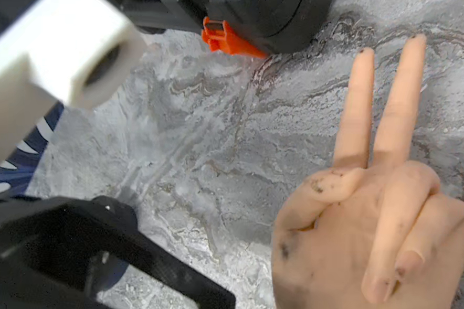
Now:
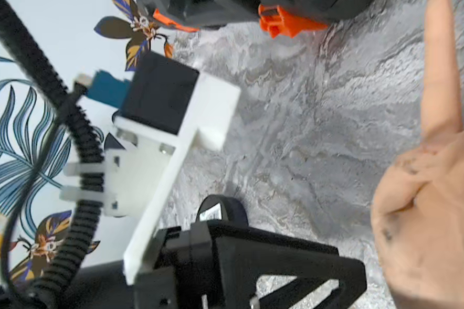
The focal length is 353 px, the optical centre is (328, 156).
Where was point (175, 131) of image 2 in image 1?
moved
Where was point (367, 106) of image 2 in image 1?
[289, 133]
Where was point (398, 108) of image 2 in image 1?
[317, 140]
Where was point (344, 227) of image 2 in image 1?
[243, 245]
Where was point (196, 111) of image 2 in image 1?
moved
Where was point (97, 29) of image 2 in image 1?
out of view
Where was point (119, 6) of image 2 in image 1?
out of view
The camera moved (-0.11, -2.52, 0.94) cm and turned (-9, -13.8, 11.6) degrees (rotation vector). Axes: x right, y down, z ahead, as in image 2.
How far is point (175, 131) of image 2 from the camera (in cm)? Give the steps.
In image 1: it moved, so can't triangulate
Depth by eye ≈ 16.7 cm
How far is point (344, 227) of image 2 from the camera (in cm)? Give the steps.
In image 1: (243, 245)
Lens distortion: small, but non-square pixels can throw off triangulation
Depth by eye ≈ 26.1 cm
